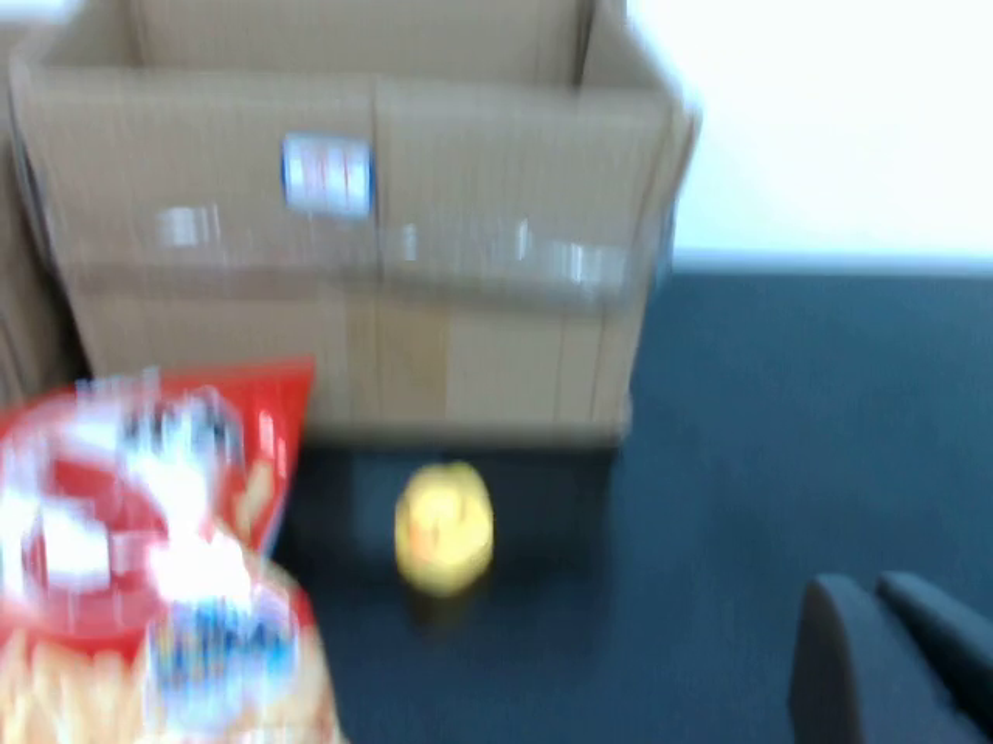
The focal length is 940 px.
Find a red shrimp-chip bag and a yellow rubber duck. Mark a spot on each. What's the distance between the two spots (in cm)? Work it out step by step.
Red shrimp-chip bag: pixel (148, 575), depth ≈ 34.7 cm
Yellow rubber duck: pixel (444, 527), depth ≈ 42.8 cm
Offset across the image ≈ 10.4 cm
Depth offset = 42.8 - 34.7 = 8.1 cm
Straight-line distance = √(offset across the image² + depth offset²) = √(10.4² + 8.1²) = 13.2 cm
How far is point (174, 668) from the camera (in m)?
0.328
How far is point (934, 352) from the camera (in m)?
0.621
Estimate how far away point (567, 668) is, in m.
0.410
